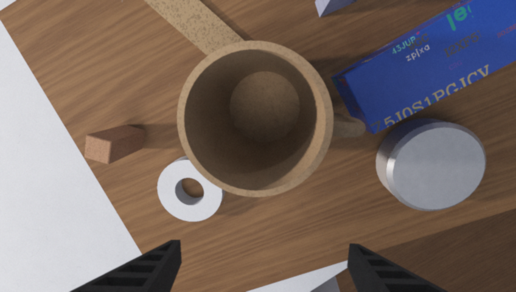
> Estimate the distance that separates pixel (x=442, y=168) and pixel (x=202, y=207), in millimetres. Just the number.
233
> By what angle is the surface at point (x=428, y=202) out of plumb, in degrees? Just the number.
90
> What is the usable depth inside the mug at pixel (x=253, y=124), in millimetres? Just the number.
110
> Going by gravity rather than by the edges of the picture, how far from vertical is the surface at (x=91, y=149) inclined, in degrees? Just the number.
90
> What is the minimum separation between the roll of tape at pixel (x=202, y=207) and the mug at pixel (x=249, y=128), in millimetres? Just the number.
40
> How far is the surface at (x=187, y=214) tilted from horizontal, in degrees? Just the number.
0
